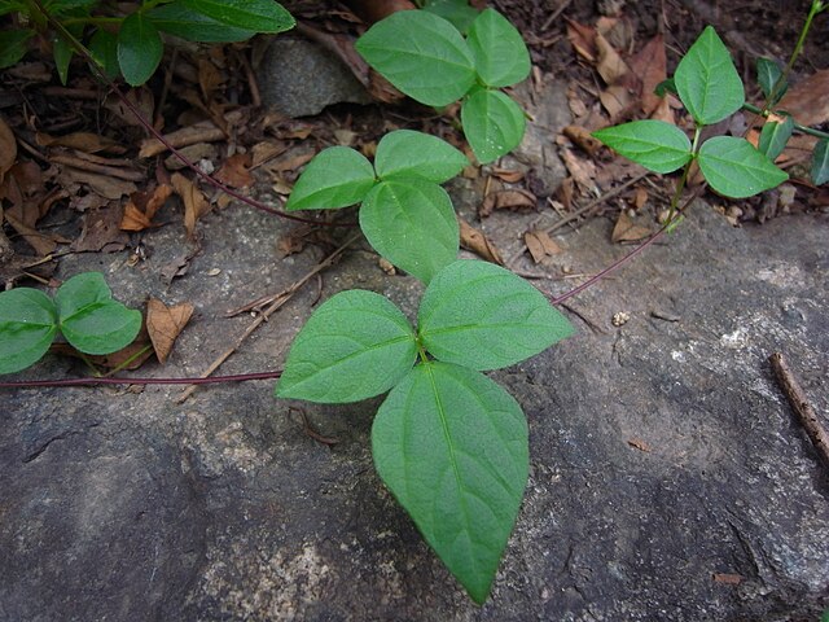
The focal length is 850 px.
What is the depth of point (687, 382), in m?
0.270
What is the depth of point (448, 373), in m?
0.229
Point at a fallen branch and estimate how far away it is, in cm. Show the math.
Location: (267, 314)
Edges: (176, 401), (358, 235)
Size in the image = √((358 - 176)² + (401 - 235)²) = 246 px
Real size ≈ 8.1 cm
Depth = focal length · real size / size in the image = 850 · 8.1 / 246 = 28.0 cm
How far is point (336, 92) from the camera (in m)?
0.332
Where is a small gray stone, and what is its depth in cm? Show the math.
Location: (305, 78)
Edges: (257, 68), (369, 96)
Size in the image = √((369 - 257)² + (96 - 68)²) = 115 px
Real size ≈ 4.5 cm
Depth = focal length · real size / size in the image = 850 · 4.5 / 115 = 33.3 cm
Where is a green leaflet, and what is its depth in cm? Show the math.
Location: (455, 465)
Edges: (429, 362), (483, 600)
Size in the image = √((483 - 429)² + (600 - 362)²) = 244 px
Real size ≈ 6.1 cm
Depth = focal length · real size / size in the image = 850 · 6.1 / 244 = 21.2 cm
